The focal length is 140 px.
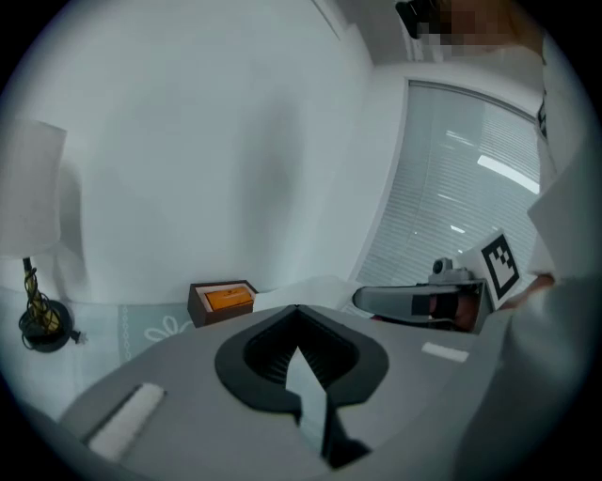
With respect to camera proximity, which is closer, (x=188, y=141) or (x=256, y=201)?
(x=188, y=141)

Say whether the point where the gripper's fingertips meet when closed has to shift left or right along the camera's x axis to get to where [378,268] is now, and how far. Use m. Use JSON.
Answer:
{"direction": "right", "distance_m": 0.343}

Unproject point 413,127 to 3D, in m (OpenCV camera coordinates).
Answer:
(0.628, -0.633, 0.540)

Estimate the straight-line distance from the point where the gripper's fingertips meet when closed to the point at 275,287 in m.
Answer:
0.612

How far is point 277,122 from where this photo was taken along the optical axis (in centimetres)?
37.4

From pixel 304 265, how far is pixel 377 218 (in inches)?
17.34

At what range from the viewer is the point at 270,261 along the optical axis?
23.16 inches

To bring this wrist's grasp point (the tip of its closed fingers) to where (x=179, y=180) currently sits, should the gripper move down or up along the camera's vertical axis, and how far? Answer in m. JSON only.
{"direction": "up", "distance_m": 0.186}

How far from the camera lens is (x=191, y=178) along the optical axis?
26.6 centimetres

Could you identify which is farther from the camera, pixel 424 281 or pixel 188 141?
pixel 424 281

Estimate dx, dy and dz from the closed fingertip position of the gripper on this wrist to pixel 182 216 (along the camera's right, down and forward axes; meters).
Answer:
(-0.290, -0.110, 0.171)

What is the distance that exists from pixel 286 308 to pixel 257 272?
1.597 ft

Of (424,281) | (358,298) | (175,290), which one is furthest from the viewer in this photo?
(424,281)

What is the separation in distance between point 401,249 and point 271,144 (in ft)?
2.151

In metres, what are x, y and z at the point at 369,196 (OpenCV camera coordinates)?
(0.331, -0.211, 0.635)

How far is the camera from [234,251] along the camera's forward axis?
43.7 centimetres

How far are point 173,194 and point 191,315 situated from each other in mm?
313

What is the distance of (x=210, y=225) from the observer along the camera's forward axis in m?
0.346

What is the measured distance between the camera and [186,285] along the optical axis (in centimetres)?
33.4

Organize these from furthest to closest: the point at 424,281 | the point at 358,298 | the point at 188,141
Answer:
the point at 424,281
the point at 188,141
the point at 358,298

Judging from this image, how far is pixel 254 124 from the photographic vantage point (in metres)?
0.325

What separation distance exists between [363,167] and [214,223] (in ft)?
2.368

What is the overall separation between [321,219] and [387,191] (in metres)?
0.358

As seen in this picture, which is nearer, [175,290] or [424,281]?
[175,290]

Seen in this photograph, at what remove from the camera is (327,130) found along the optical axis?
563 millimetres

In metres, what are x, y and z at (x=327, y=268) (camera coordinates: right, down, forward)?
(0.134, 0.142, 0.696)

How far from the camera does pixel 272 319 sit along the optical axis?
0.083 m
